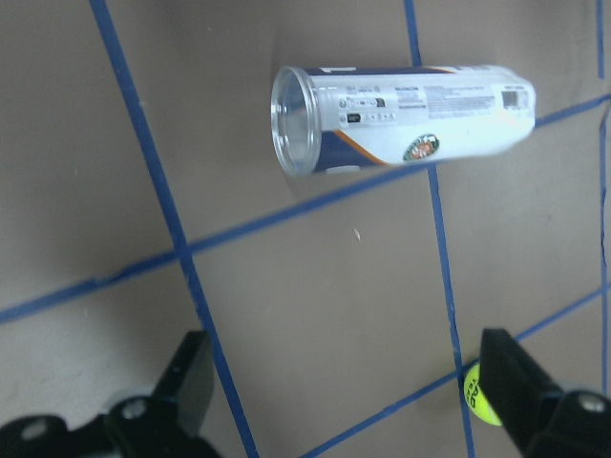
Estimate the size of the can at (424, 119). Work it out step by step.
Actual size ≈ 21.8 cm
Opposite edges: (271, 121), (534, 118)
Size in pixels = √((534 - 271)² + (121 - 118)²) = 263 px
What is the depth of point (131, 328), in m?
0.341
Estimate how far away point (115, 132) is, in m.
0.309
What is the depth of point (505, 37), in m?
0.433
